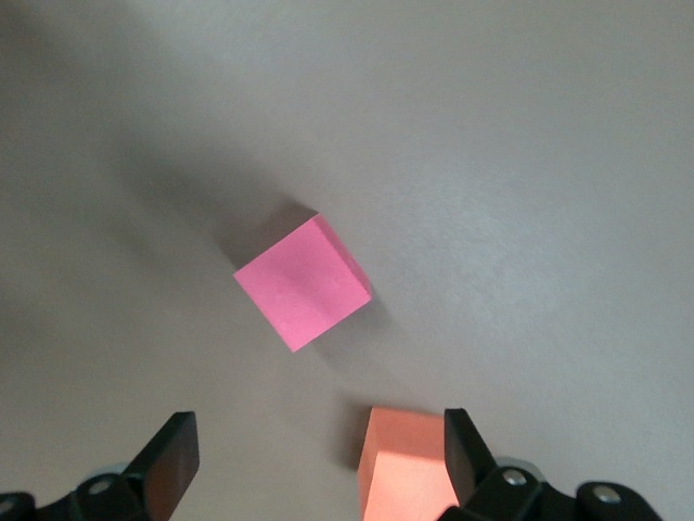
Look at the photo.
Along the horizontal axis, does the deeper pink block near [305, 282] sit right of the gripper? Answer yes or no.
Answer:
no
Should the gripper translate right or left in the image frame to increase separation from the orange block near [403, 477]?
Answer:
left
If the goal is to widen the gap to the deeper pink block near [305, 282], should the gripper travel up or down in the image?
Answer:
down
